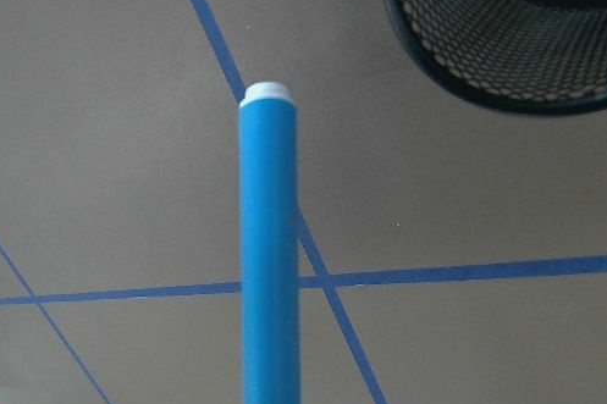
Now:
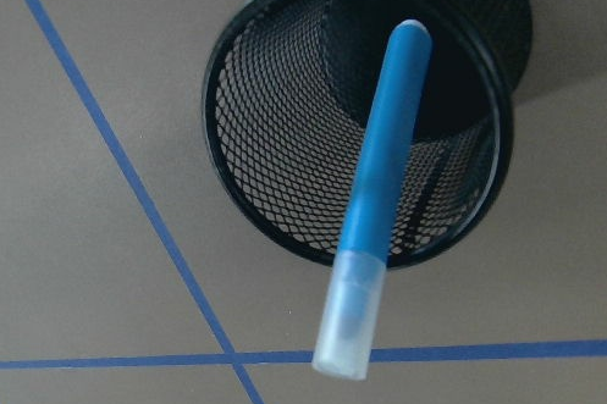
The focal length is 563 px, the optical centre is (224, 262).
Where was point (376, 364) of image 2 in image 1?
[492, 281]
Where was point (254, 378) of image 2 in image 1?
[346, 303]
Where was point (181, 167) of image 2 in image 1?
[289, 61]
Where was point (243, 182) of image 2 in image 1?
[407, 23]
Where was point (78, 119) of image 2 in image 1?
[177, 12]
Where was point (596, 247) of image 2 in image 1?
out of view
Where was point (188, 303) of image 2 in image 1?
hidden
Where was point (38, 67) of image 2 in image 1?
out of view
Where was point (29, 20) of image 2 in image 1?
out of view
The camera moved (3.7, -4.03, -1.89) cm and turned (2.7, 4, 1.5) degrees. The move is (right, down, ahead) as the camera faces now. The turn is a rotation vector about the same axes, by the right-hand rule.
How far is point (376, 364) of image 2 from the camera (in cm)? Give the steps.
Same point in image 1: (492, 281)
Lens distortion: small
With the camera's turn undone = (492, 281) rotated by (-2.7, -4, -1.5) degrees = (447, 300)
Shift in x = 447 − 376 = 71 px
Pixels from centre = 447 − 224 = 223 px
Depth = (focal length × move right − pixels from centre × move ahead) ÷ shift = (563 × 3.7 − 223 × (-1.89)) ÷ 71 = (2083.1 − (-421.47)) ÷ 71 = 2504.57 ÷ 71 = 35.3 cm
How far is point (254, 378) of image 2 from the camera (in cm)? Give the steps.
Same point in image 1: (346, 303)
Lens distortion: small
With the camera's turn undone = (346, 303) rotated by (-2.7, -4, -1.5) degrees = (307, 326)
Shift in x = 307 − 254 = 53 px
Pixels from centre = 307 − 224 = 83 px
Depth = (focal length × move right − pixels from centre × move ahead) ÷ shift = (563 × 3.7 − 83 × (-1.89)) ÷ 53 = (2083.1 − (-156.87)) ÷ 53 = 2239.97 ÷ 53 = 42.3 cm
